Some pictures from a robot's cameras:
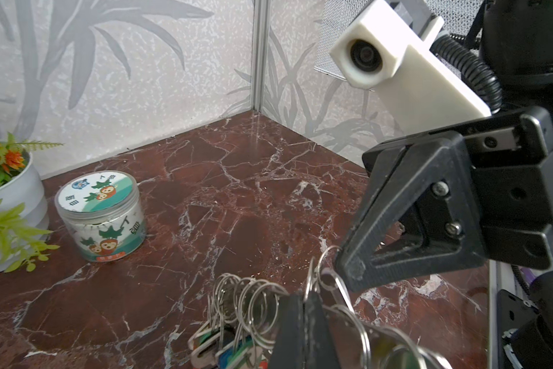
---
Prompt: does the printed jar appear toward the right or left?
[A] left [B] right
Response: [A]

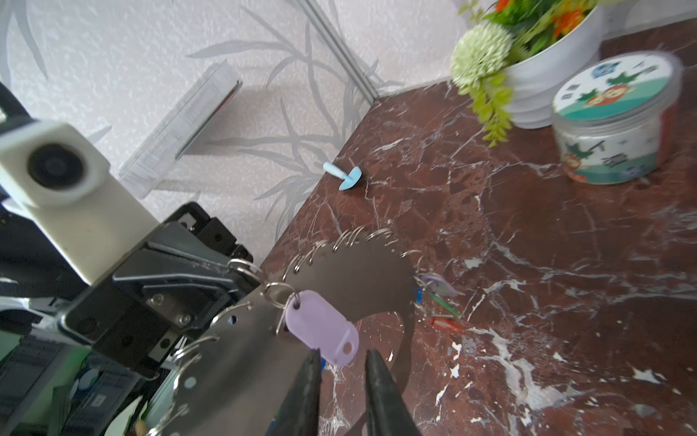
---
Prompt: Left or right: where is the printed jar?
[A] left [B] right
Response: [B]

